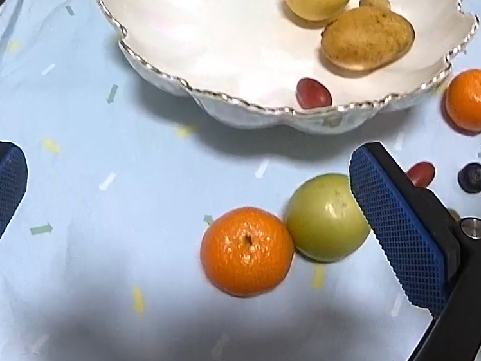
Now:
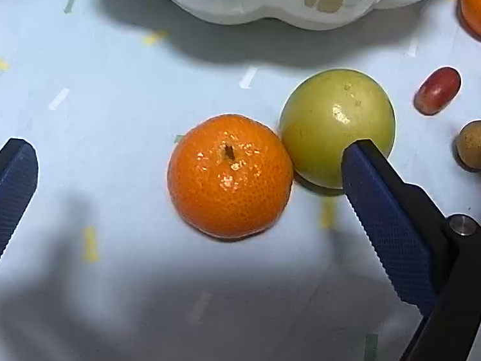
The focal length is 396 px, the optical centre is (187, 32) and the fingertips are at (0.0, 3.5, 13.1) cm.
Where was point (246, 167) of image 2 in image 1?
[260, 249]
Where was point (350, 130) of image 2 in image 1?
[336, 224]
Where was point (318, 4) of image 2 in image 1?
[322, 123]
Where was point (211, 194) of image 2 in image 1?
[234, 267]
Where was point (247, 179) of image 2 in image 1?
[261, 258]
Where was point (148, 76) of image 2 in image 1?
[180, 166]
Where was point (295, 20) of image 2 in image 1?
[303, 129]
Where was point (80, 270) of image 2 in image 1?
[129, 318]
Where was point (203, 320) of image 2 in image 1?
[223, 358]
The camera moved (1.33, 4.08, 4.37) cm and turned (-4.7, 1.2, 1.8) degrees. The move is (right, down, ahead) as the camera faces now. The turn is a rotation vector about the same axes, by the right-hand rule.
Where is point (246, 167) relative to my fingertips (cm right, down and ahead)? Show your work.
Same point in image 1: (260, 249)
Lens distortion: too large to triangulate
Depth ≈ 12.6 cm
Right of the camera ≈ 2.0 cm
Down from the camera ≈ 4.5 cm
Offset = (right, down, depth) - fingertips = (2.0, 4.5, 12.6) - (0.0, 3.5, 13.1) = (2.0, 1.0, -0.5) cm
Between the fingers? yes
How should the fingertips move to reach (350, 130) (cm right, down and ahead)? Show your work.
Same point in image 1: (336, 224)
Lens distortion: too large to triangulate
Depth ≈ 12.8 cm
Right of the camera ≈ 5.7 cm
Down from the camera ≈ 3.4 cm
Offset = (right, down, depth) - fingertips = (5.7, 3.4, 12.8) - (0.0, 3.5, 13.1) = (5.7, -0.1, -0.3) cm
Between the fingers? no
